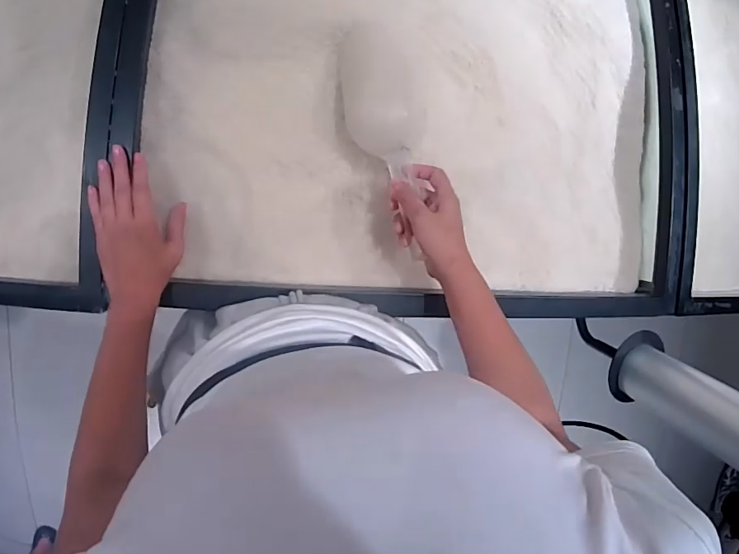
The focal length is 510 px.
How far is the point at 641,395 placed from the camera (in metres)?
0.695

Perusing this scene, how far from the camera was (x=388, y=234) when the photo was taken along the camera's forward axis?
0.666m

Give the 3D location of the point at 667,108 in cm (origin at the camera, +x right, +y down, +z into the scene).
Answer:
(48.9, -26.2, 68.6)

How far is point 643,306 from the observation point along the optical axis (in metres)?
0.694

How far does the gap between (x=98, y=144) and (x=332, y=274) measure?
0.329 metres

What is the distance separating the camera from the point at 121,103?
51.4cm

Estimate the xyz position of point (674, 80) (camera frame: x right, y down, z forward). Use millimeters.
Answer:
(506, -308, 675)

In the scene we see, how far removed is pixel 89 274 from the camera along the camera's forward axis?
1.741 ft

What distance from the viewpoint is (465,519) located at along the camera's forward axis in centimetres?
20.4

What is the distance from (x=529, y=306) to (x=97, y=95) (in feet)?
1.952

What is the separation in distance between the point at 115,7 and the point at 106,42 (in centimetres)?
4.7

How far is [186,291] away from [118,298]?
0.096 meters

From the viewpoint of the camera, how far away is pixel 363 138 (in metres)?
0.593

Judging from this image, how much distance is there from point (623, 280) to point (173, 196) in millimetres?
702

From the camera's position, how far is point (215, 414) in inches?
10.09

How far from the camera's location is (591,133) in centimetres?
73.8

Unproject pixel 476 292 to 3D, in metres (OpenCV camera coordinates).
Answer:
(0.113, 0.016, 0.530)
